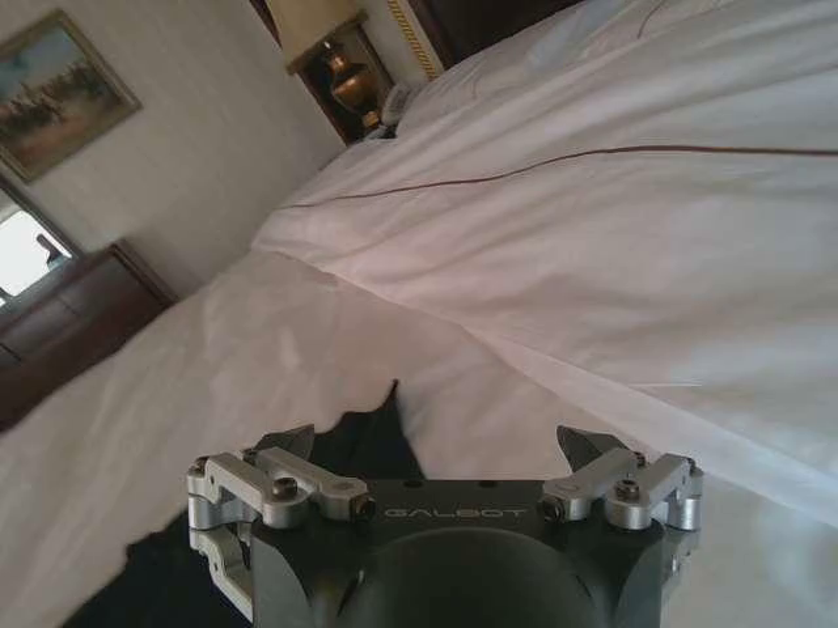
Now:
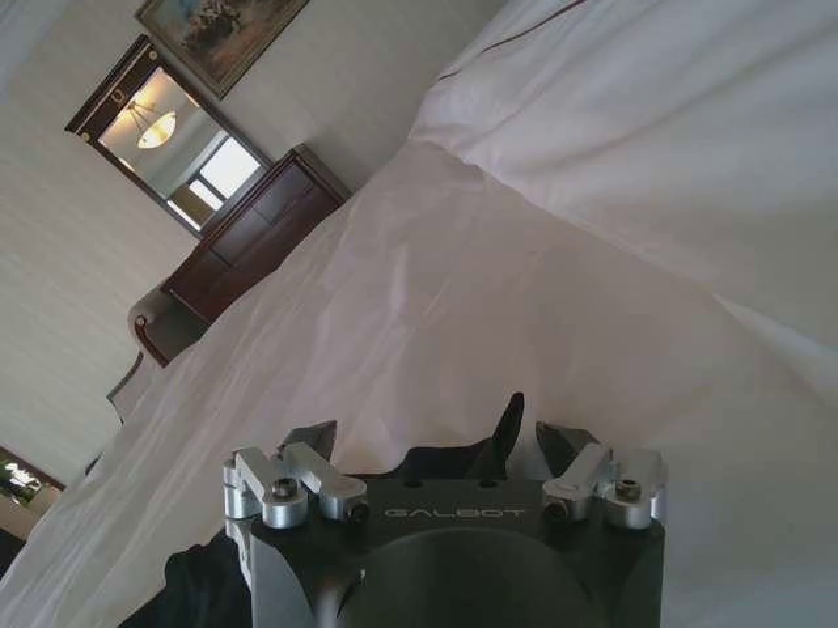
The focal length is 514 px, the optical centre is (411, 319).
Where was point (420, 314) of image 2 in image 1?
[316, 365]
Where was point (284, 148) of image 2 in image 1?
[99, 241]
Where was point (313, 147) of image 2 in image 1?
[133, 243]
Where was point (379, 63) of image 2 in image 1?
[207, 173]
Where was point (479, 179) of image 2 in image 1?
[336, 283]
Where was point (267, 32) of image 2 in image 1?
[92, 129]
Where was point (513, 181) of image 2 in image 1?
[369, 286]
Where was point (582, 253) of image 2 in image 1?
[417, 324]
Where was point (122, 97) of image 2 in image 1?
out of view
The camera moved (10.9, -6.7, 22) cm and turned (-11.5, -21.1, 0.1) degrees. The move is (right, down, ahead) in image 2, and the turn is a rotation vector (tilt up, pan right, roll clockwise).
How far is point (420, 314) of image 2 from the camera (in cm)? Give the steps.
Same point in image 1: (316, 365)
Lens distortion: small
Corrected for the turn = (316, 365) rotated by (11.5, 21.1, -0.1) degrees = (508, 260)
Disparity in x = 508 - 420 = 88 px
Pixels from centre = 508 - 411 = 97 px
Depth = (focal length * move right - pixels from centre * move ahead) / disparity = (514 * 10.9 - 97 * 22) / 88 = (5602.6 - 2134) / 88 = 3468.6 / 88 = 39.4 cm
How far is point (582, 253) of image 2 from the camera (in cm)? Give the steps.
Same point in image 1: (417, 324)
Lens distortion: small
Corrected for the turn = (417, 324) rotated by (11.5, 21.1, -0.1) degrees = (619, 214)
Disparity in y = 214 - 253 = -39 px
Pixels from centre = 214 - 319 = -105 px
Depth = (focal length * move down - pixels from centre * move ahead) / disparity = (514 * (-6.7) - (-105) * 22) / (-39) = (-3443.8 - (-2310)) / (-39) = -1133.8 / (-39) = 29.1 cm
